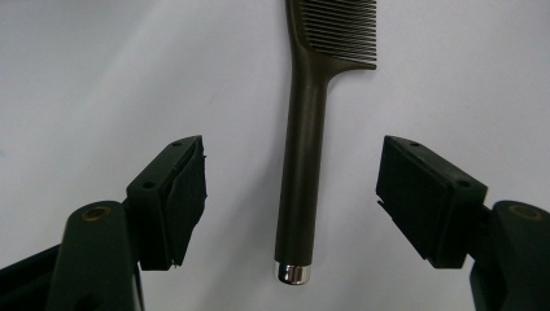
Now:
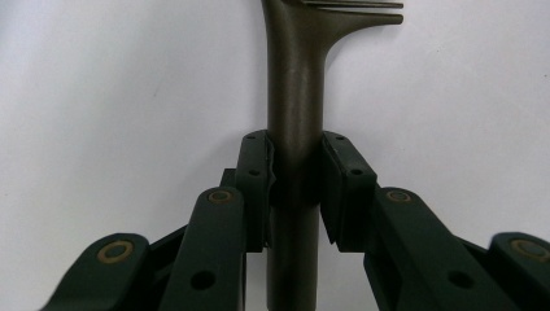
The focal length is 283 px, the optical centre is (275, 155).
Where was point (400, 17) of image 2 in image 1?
[374, 66]
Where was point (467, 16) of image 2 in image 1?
[416, 69]
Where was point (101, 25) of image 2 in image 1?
[182, 54]
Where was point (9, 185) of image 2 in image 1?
[90, 158]
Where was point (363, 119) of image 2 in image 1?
[351, 129]
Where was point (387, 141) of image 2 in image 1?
[367, 146]
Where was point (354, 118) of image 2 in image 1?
[345, 128]
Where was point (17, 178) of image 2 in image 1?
[98, 153]
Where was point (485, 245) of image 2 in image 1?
hidden
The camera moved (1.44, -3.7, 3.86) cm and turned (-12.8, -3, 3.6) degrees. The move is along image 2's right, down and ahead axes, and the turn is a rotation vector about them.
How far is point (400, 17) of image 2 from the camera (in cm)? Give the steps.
Same point in image 1: (374, 66)
Lens distortion: small
With the camera's turn undone = (374, 66) rotated by (12.8, 3, -3.6) degrees = (394, -21)
Parallax in y = -21 - 17 = -38 px
Pixels from centre = -21 - 155 = -176 px
Depth = (focal length * move down - pixels from centre * move ahead) / parallax = (283 * (-3.7) - (-176) * 3.86) / (-38) = (-1047.1 - (-679.36)) / (-38) = -367.74 / (-38) = 9.7 cm
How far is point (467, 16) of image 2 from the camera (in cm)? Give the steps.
Same point in image 1: (416, 69)
Lens distortion: small
With the camera's turn undone = (416, 69) rotated by (12.8, 3, -3.6) degrees = (443, -21)
Parallax in y = -21 - 16 = -37 px
Pixels from centre = -21 - 155 = -176 px
Depth = (focal length * move down - pixels from centre * move ahead) / parallax = (283 * (-3.7) - (-176) * 3.86) / (-37) = (-1047.1 - (-679.36)) / (-37) = -367.74 / (-37) = 9.9 cm
